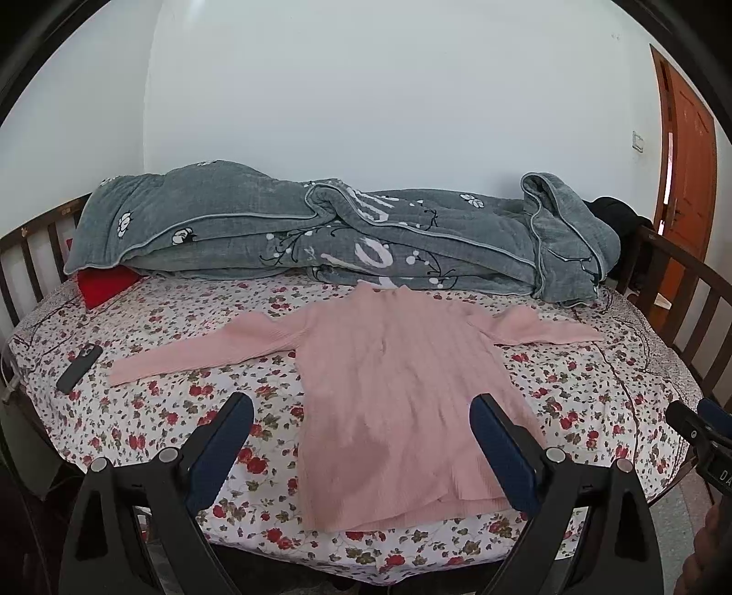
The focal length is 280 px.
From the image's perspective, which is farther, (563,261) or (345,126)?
(345,126)

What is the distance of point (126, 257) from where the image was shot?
0.588 metres

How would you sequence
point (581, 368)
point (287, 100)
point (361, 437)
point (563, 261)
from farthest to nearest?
point (287, 100), point (563, 261), point (581, 368), point (361, 437)

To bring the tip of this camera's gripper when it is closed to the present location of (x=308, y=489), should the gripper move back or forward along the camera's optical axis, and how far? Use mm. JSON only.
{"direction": "forward", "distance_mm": 140}

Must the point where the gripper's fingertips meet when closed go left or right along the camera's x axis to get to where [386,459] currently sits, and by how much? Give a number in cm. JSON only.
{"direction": "right", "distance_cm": 3.0}

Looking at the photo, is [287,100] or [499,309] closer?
[499,309]

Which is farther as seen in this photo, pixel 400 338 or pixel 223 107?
pixel 223 107

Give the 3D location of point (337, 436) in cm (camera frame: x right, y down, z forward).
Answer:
(-2.9, 14.4, 32.2)

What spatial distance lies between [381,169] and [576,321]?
30.36 inches

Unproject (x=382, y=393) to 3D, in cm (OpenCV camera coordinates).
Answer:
(2.9, 10.4, 38.2)

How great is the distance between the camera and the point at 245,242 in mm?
655

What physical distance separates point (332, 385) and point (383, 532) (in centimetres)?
21.6

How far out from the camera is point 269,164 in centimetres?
86.0

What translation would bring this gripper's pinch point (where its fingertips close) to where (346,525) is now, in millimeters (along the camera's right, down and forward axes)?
(-17, 194, 120)

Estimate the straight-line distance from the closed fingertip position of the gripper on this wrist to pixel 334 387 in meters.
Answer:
0.272

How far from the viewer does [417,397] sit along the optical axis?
0.378 m

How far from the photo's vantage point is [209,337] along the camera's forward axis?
484 millimetres

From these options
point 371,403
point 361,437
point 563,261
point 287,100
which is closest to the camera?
point 361,437

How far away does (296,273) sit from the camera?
0.755 m

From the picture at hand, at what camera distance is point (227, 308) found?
1.948 ft

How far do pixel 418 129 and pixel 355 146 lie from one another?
226 millimetres

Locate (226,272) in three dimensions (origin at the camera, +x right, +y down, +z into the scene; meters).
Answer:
(-0.374, -0.127, 0.710)

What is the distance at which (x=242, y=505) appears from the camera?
10.33 inches

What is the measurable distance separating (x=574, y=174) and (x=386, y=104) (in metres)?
0.790

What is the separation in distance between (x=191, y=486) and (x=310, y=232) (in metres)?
0.668

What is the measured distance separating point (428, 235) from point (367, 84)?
0.595 metres

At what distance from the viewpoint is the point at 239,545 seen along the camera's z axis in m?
0.222
